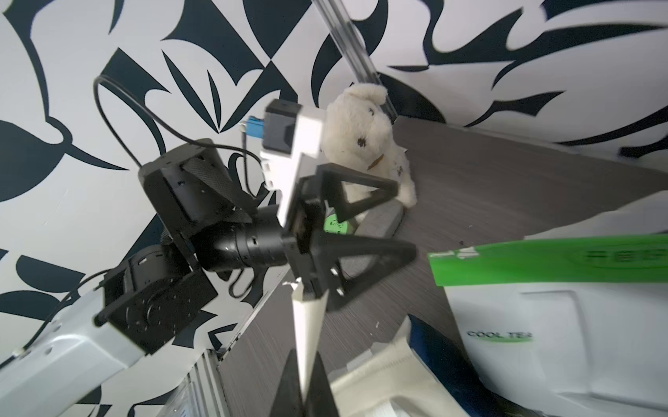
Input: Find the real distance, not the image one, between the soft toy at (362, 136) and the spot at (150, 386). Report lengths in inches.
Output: That's roughly 27.8in.
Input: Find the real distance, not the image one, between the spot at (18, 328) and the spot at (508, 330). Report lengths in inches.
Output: That's roughly 27.1in.
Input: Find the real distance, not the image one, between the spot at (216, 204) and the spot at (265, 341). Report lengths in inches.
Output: That's roughly 17.0in.
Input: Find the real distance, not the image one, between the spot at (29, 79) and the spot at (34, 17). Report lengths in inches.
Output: That's roughly 2.8in.
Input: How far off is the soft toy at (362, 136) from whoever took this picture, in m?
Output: 0.405m.
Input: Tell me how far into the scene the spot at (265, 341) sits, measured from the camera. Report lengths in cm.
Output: Close to 56.0cm.
